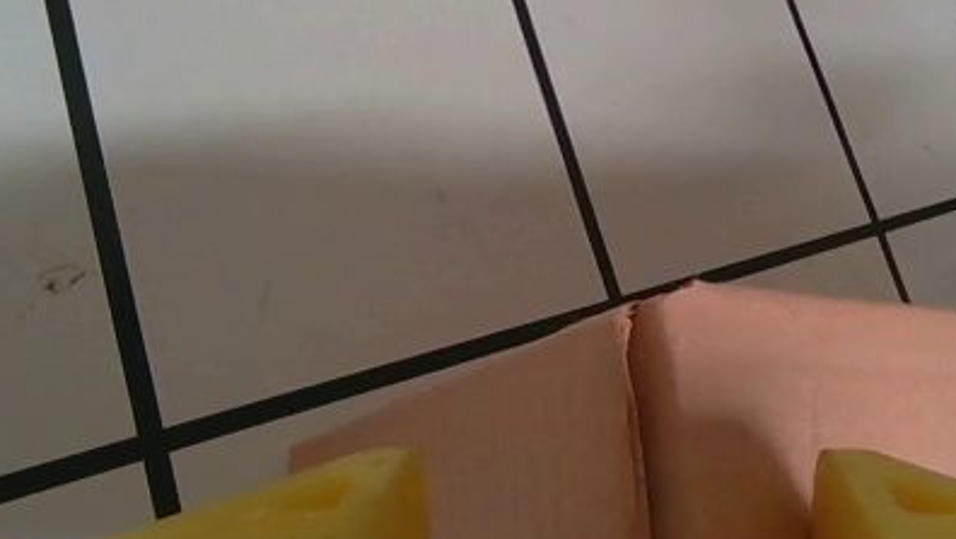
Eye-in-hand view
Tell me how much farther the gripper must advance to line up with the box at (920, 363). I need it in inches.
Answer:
roughly 0.8 inches
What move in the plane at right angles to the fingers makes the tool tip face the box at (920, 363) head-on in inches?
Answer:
right by 1.4 inches, then up by 0.0 inches
